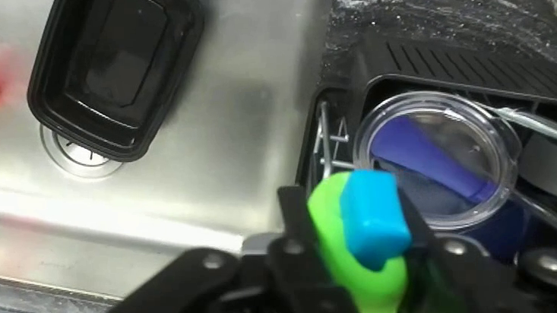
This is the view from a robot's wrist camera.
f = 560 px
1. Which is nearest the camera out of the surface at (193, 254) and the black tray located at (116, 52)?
surface at (193, 254)
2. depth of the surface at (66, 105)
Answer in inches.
25.9
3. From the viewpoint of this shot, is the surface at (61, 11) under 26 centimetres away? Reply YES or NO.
NO.
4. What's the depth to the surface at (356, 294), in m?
0.136
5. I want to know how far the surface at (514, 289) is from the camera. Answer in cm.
10.7
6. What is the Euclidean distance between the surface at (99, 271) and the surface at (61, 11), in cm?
31.3
